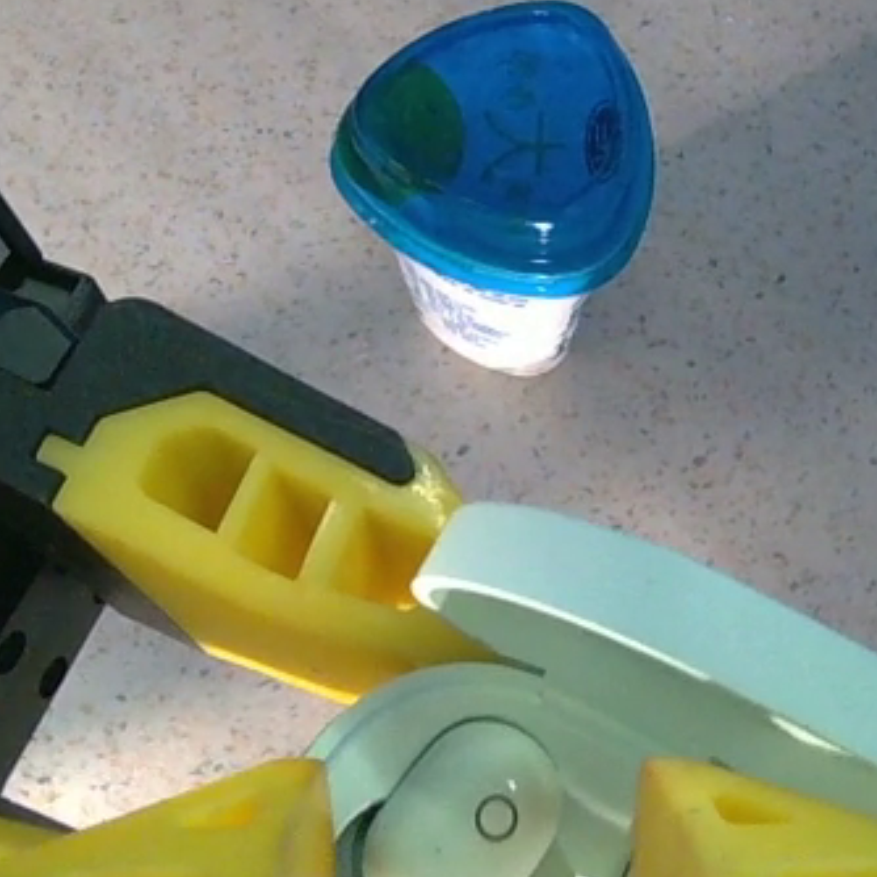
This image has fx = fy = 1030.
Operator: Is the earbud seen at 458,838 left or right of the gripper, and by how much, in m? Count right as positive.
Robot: -0.002
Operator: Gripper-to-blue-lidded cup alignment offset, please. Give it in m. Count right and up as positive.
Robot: [0.006, 0.011]
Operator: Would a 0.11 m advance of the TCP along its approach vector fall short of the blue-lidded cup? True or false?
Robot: true
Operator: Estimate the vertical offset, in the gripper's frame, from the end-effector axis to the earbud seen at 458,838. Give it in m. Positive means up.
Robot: -0.008
